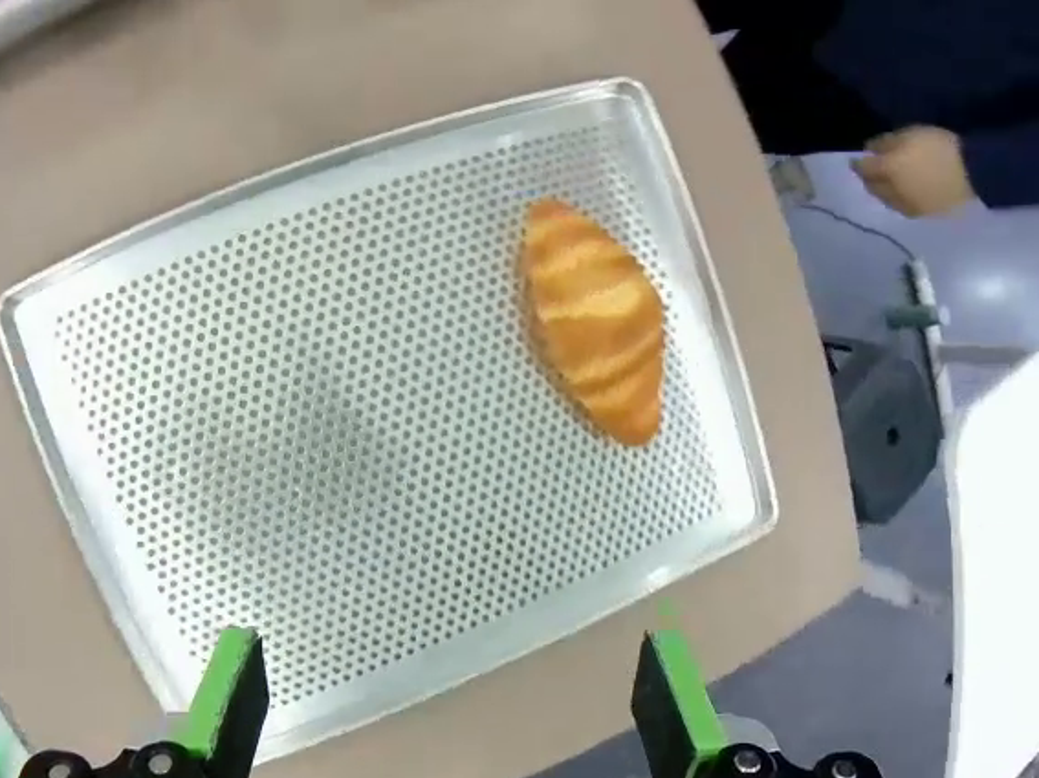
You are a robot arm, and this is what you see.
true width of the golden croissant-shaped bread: 7.0 cm
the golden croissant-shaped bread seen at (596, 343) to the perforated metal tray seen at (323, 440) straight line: 15.5 cm
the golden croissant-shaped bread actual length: 13.3 cm
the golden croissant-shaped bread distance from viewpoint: 33.7 cm
